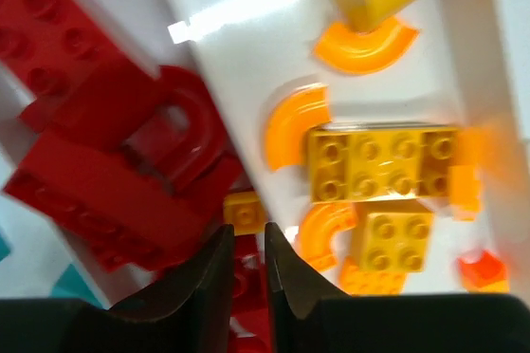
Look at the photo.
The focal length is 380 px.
Starting your eye at the small yellow brick at (x=245, y=209) in the image and moving it to the red legos, does your gaze move left or right?
[a] left
[b] right
Answer: [a] left
Which object has less sideways clearance from the picture's right border, the red legos or the small yellow brick at (x=245, y=209)?
[a] the small yellow brick
[b] the red legos
Answer: [a] the small yellow brick
